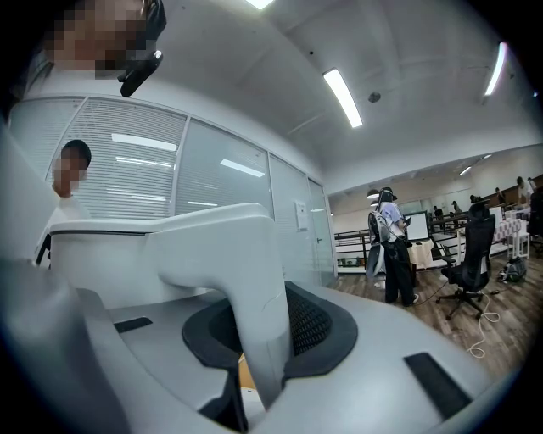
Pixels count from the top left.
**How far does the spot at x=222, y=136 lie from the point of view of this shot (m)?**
1.21 m

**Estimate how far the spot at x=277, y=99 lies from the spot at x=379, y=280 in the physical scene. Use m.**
4.04 m

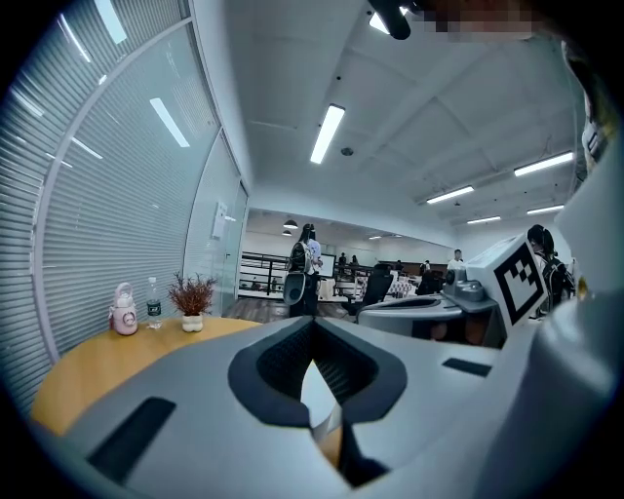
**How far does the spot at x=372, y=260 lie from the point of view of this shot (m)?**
4.96 m

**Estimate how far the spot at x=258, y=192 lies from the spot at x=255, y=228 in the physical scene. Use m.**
1.89 m

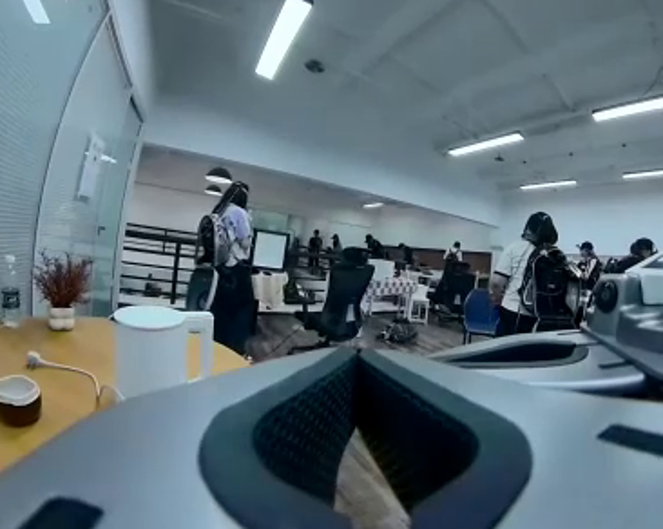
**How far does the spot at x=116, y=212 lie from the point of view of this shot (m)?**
2.60 m

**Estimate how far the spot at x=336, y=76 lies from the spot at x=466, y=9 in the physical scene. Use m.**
2.11 m

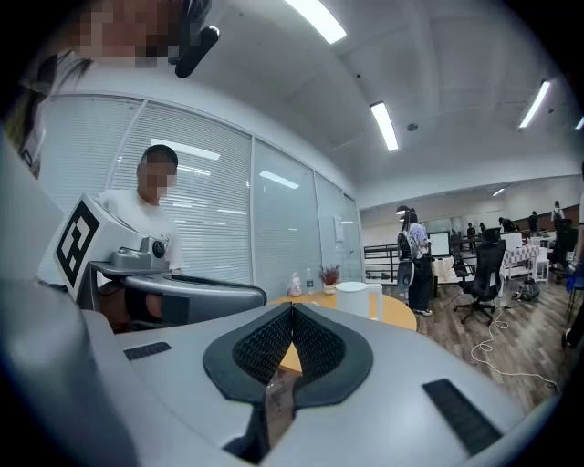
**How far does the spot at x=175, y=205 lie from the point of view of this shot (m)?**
0.76 m

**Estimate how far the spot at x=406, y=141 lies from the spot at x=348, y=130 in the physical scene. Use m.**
1.65 m

